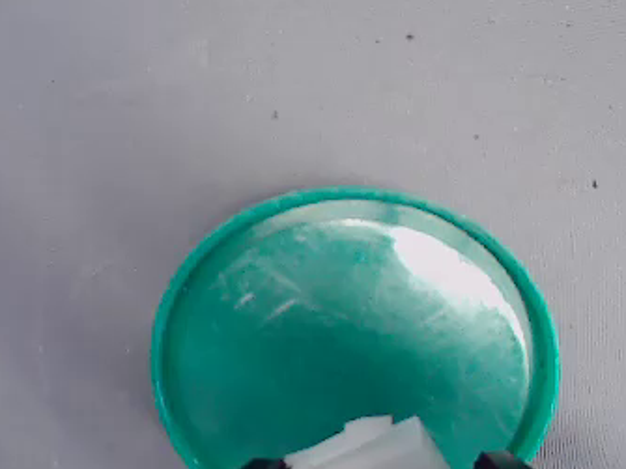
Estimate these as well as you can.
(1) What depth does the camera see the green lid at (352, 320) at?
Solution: roughly 10.1 cm
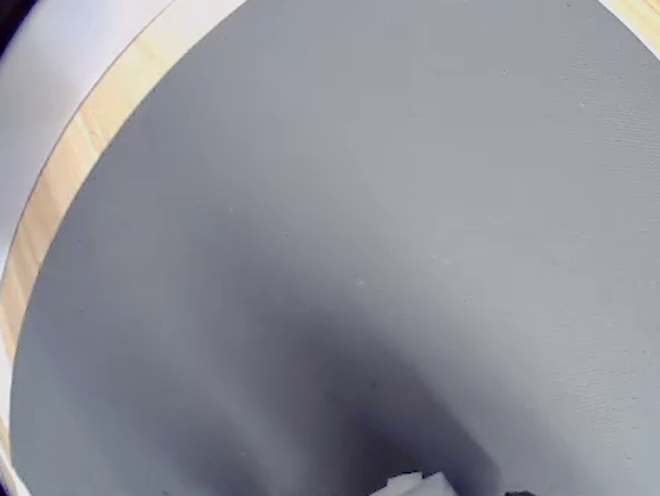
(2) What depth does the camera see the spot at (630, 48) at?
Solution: roughly 7.9 cm
